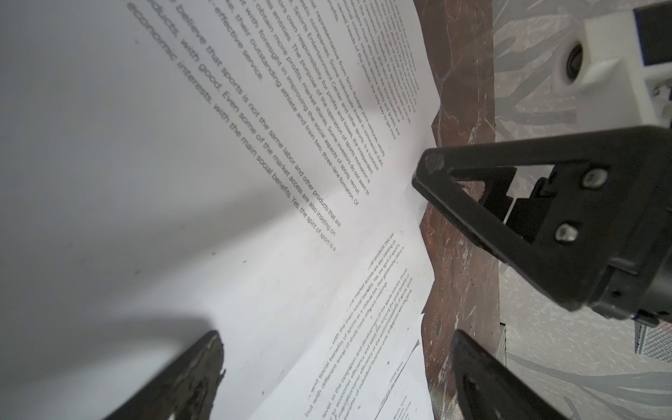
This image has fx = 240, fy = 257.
1. how do i move the hand so it points straight at the printed sheet at (218, 145), left/right and up/down
(A) right by 2 inches, then up by 3 inches (B) right by 2 inches, then down by 3 inches (C) left by 2 inches, then down by 3 inches (D) left by 2 inches, then up by 3 inches
(D)
2. the depth at the printed sheet at (218, 145)?
(A) 2 inches (B) 4 inches
(B)
